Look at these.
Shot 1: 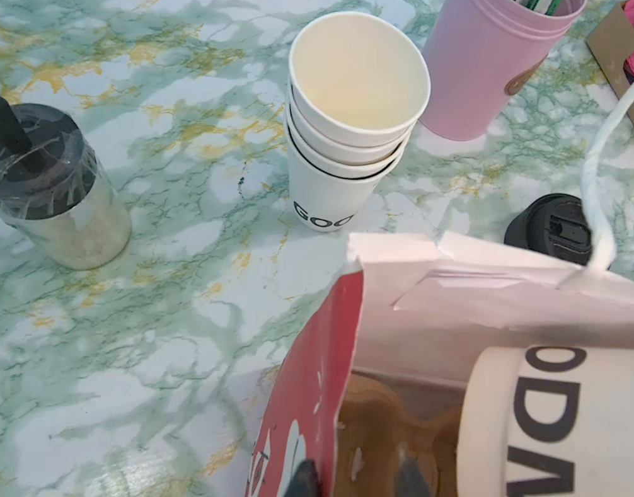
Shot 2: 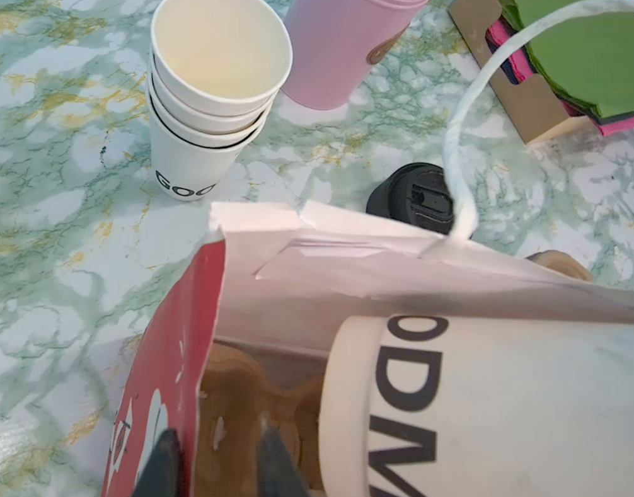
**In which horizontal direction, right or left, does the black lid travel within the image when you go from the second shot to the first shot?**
Right.

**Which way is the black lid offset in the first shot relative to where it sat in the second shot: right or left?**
Right.

